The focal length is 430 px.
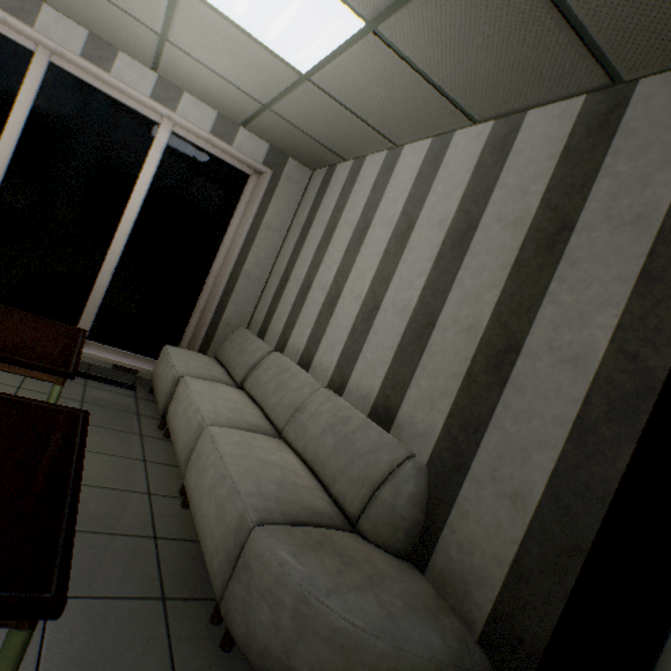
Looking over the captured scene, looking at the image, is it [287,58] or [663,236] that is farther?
[287,58]

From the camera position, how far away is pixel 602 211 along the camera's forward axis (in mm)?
2013

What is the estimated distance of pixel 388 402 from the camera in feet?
9.31

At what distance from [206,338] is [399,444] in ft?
11.9

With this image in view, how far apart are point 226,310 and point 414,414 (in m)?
3.58

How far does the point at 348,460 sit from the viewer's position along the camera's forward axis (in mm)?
2669

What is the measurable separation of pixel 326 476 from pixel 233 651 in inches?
39.5

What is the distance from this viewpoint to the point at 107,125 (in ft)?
15.6

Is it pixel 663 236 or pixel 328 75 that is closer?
pixel 663 236

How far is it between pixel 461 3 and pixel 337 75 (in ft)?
4.19

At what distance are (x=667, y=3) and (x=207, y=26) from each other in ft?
9.79

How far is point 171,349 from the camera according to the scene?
4.98 meters

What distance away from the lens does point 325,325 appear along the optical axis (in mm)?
3932

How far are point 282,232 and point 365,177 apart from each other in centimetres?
171

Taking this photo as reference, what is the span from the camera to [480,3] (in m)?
2.05

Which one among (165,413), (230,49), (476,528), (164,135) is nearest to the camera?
(476,528)

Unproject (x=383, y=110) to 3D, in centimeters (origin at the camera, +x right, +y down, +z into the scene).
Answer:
(38, -176, 339)

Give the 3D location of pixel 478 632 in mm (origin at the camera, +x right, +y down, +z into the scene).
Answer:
(618, 1282, 1836)

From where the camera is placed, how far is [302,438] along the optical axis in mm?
3147

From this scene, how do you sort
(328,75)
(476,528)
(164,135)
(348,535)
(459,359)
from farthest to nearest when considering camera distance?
(164,135) → (328,75) → (459,359) → (348,535) → (476,528)

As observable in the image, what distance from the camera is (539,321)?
210 centimetres

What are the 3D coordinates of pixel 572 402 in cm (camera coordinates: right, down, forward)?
(103, 29, 183)

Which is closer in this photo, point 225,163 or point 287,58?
point 287,58
